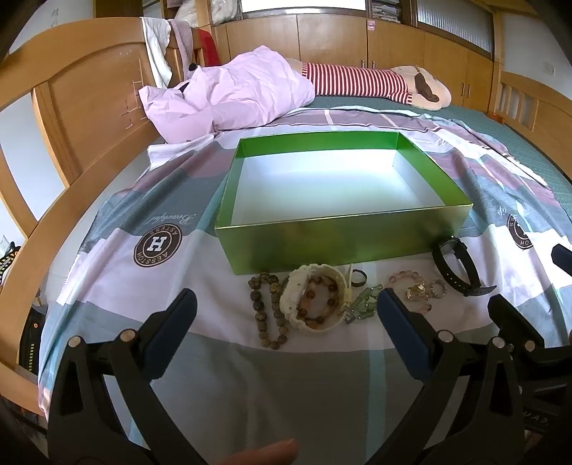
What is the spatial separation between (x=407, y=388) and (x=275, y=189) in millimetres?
311

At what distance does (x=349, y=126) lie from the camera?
0.54 meters

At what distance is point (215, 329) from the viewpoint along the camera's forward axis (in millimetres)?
186

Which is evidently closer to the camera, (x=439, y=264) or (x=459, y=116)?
(x=439, y=264)

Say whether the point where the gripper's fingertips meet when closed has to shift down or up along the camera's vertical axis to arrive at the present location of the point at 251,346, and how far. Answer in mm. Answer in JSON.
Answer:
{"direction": "down", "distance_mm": 71}

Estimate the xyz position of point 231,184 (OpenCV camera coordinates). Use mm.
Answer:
(-64, -51, 252)

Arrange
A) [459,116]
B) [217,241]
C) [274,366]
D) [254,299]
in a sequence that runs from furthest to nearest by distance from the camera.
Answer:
[459,116] → [217,241] → [254,299] → [274,366]

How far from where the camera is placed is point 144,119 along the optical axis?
0.48 m

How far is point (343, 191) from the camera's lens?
32.4 cm

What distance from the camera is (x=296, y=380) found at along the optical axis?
14.9 cm

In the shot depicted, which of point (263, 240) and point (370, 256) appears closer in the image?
point (263, 240)

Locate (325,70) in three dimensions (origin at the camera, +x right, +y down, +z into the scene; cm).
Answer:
(18.2, -71.7, 80.8)

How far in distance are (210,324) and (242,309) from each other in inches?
1.41

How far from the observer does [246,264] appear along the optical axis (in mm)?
219

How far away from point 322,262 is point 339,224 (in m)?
0.06

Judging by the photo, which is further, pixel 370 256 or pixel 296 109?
pixel 296 109

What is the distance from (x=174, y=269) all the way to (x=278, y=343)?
0.504 ft

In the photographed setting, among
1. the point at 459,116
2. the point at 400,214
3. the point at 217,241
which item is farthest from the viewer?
the point at 459,116

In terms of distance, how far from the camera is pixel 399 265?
0.727 feet

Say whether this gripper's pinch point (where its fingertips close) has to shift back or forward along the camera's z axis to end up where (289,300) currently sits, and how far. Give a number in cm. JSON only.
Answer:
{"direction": "forward", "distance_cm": 4.5}

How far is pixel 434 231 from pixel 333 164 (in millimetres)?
213

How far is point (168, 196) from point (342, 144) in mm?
314

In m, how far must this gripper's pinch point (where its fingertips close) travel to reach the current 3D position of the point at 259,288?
0.10

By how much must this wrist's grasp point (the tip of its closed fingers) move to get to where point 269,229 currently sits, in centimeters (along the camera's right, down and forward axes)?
(-1.3, -3.3, 5.4)

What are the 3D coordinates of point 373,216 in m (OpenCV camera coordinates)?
(0.076, -0.010, 0.181)

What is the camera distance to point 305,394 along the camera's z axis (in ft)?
0.46

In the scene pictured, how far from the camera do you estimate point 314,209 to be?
0.30 metres
